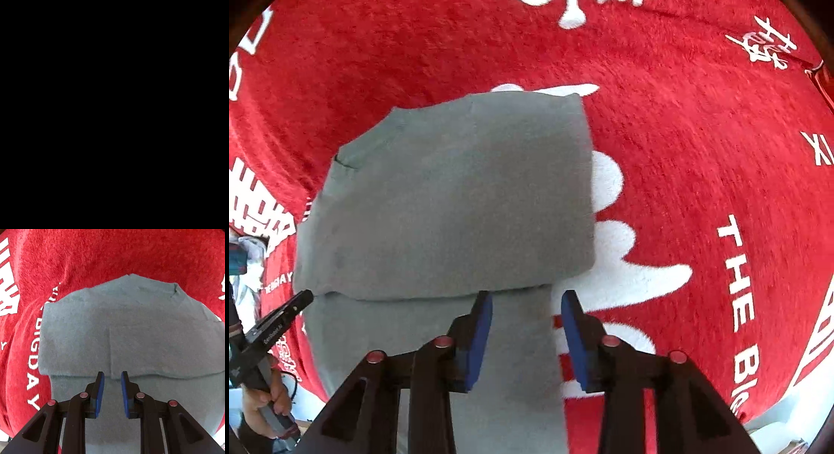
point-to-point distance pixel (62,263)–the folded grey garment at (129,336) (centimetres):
21.9
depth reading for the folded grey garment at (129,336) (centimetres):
16.1
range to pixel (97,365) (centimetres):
14.9
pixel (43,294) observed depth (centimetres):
24.2
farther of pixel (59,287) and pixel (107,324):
pixel (59,287)
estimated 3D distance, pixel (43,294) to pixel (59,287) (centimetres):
6.3
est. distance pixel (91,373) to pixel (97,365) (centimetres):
1.5
